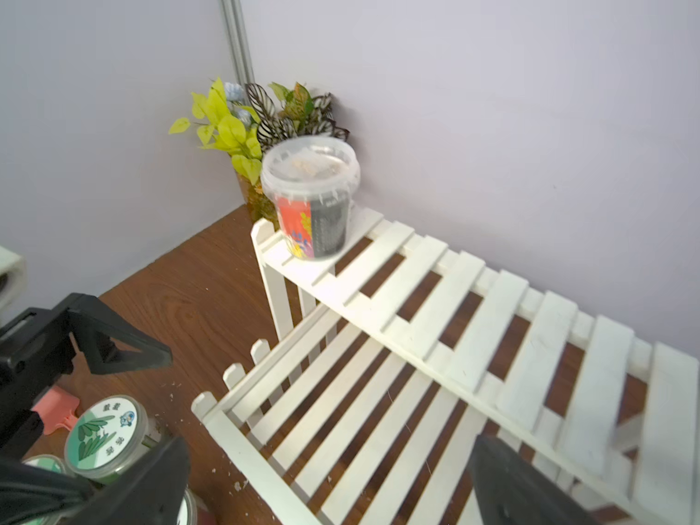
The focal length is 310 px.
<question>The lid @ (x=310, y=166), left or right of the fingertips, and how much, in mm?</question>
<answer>12 to the left</answer>
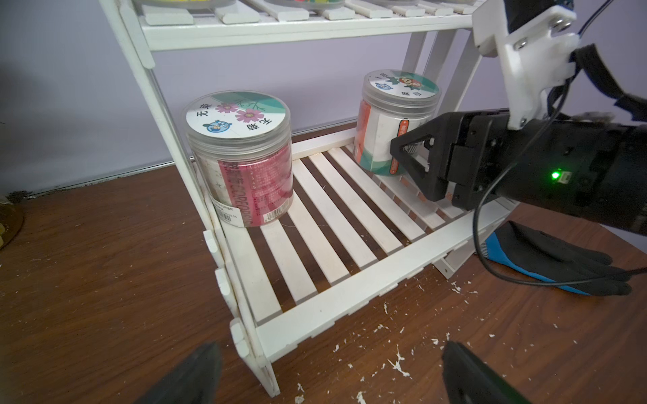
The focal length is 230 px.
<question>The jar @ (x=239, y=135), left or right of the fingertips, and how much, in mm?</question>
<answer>60 to the left</answer>
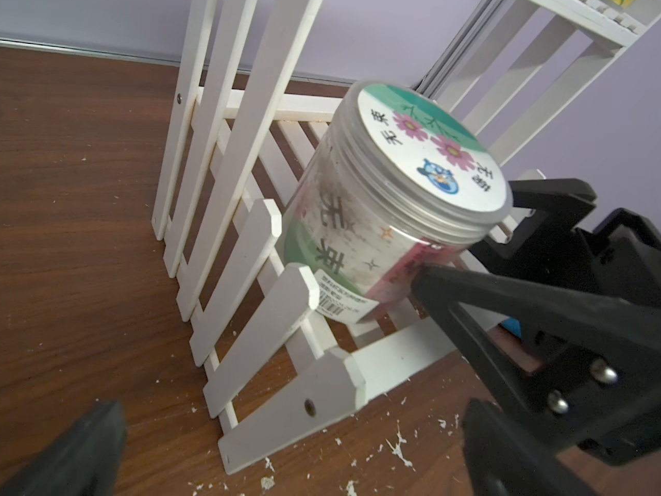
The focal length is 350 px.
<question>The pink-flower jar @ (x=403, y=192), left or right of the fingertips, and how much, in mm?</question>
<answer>46 to the right</answer>
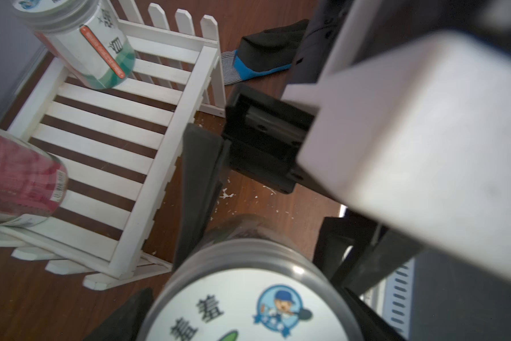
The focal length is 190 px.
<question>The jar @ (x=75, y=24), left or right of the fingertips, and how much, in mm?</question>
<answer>161 to the left</answer>
